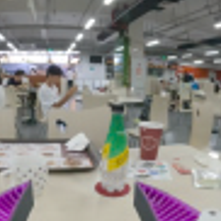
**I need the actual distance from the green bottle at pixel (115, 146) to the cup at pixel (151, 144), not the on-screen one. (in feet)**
0.9 feet.

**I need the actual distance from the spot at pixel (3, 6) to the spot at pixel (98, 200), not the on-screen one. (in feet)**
22.6 feet.

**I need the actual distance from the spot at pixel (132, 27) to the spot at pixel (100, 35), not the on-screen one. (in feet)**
4.1 feet.

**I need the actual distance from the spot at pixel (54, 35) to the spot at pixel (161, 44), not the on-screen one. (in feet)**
14.1 feet.

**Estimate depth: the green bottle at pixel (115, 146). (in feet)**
1.5 feet.

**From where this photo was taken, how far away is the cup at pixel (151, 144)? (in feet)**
2.3 feet.

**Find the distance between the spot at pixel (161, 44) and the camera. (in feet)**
27.3 feet.

